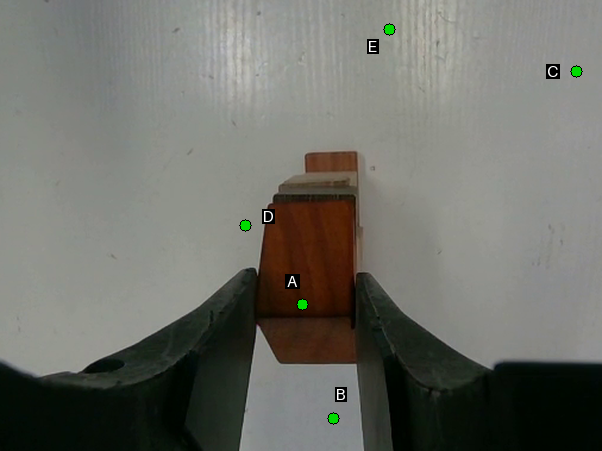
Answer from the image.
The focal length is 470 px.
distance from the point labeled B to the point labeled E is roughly 25 centimetres
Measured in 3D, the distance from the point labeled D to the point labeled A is 16 centimetres.
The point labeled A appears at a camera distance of 14 centimetres.
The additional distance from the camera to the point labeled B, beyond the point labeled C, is 6 centimetres.
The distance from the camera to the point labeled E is 26 centimetres.
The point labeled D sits 30 centimetres from the camera.
